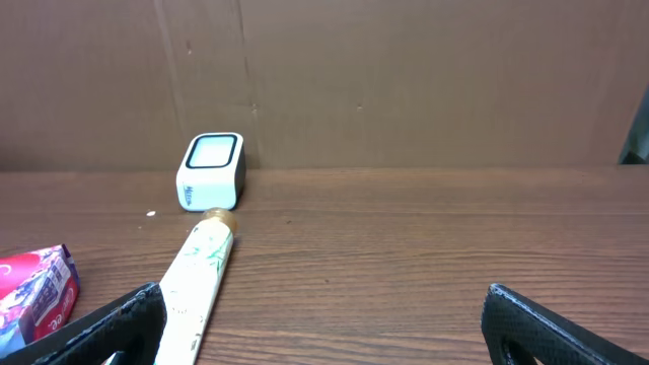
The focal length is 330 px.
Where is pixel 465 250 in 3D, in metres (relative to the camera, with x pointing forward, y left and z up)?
(0.399, -0.176, -0.085)

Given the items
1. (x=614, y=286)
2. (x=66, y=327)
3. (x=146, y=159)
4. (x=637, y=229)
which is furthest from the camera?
(x=146, y=159)

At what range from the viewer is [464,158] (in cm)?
61.7

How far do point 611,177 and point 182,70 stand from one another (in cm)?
77.0

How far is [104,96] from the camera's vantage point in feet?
2.057

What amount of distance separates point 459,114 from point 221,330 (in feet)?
1.663

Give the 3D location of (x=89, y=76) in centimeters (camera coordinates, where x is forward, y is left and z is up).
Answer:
(61.1, 43.5, 19.6)

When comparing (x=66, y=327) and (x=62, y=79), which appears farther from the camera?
(x=62, y=79)

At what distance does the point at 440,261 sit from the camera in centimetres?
38.4

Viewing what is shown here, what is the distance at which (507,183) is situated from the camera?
21.87 inches

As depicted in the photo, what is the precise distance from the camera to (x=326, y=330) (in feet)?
1.001

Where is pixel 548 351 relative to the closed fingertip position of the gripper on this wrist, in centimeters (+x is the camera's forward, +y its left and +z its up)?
(-2.7, -4.8, -0.1)

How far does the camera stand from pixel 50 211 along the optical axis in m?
0.541

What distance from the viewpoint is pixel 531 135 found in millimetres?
587

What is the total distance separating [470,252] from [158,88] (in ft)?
1.930

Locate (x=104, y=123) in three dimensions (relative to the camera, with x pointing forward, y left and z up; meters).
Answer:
(0.651, 0.432, 0.115)

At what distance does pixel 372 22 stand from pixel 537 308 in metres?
0.539

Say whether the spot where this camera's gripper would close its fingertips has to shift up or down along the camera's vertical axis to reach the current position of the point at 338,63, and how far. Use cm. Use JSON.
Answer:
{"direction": "up", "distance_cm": 23.6}

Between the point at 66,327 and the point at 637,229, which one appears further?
the point at 637,229

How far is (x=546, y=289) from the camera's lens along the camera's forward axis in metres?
0.336

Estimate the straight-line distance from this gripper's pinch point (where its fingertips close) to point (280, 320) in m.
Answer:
0.247

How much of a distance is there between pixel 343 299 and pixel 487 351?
135mm

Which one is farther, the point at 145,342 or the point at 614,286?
the point at 614,286

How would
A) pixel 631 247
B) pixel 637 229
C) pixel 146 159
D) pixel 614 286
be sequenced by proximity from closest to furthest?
pixel 614 286 → pixel 631 247 → pixel 637 229 → pixel 146 159

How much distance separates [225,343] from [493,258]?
0.306 metres

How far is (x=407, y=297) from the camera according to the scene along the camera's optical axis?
33.6 centimetres

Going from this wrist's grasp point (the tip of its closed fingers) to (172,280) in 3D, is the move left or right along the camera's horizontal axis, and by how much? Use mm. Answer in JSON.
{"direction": "left", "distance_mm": 149}
